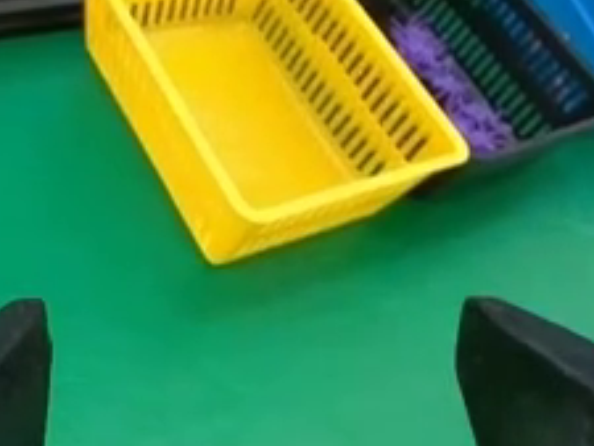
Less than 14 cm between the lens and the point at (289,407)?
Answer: no
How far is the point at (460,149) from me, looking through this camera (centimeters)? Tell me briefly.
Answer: The point at (460,149) appears at a camera distance of 34.4 cm.
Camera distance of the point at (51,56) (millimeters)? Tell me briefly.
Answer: From the lens, the point at (51,56) is about 365 mm away.
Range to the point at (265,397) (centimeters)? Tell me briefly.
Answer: The point at (265,397) lies at roughly 31.6 cm from the camera.
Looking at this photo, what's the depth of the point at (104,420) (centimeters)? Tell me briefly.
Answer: The point at (104,420) has a depth from the camera of 28.5 cm.
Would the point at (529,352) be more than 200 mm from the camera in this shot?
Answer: no
